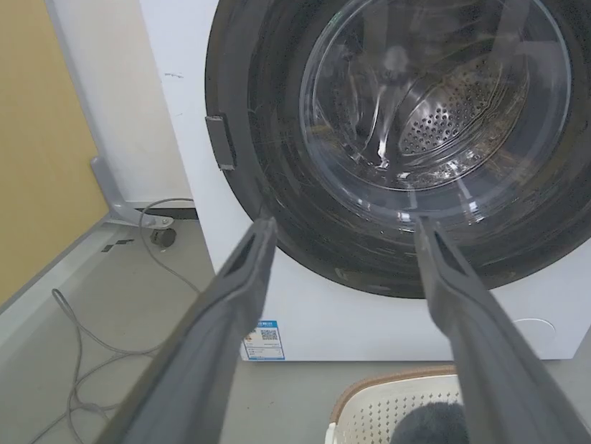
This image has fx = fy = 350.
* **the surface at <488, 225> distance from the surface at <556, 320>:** 10 in
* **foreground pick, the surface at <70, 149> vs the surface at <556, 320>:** The surface at <556, 320>
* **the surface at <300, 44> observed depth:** 14 in
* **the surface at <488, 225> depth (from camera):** 16 in
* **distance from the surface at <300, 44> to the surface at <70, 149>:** 33 in
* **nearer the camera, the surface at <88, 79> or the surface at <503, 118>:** The surface at <503, 118>
